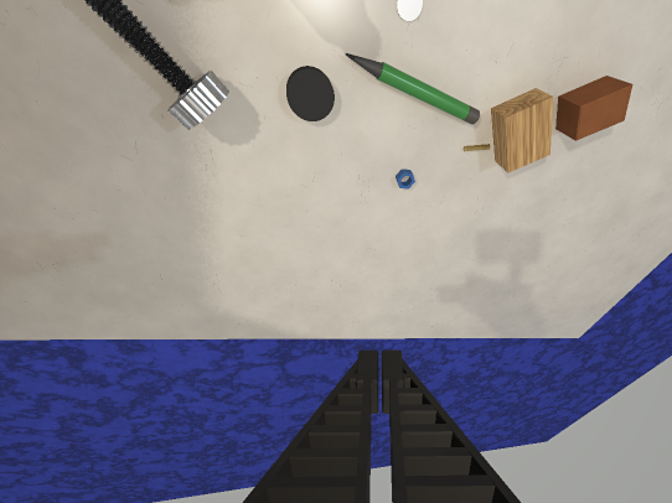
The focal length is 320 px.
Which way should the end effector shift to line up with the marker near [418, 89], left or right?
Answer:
right
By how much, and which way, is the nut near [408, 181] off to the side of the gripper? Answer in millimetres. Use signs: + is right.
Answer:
35
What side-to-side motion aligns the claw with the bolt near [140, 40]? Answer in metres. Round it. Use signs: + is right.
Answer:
-0.17
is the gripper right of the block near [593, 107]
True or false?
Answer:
false
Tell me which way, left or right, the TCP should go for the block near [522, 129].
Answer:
right
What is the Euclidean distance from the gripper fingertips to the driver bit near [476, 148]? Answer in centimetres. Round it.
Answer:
34
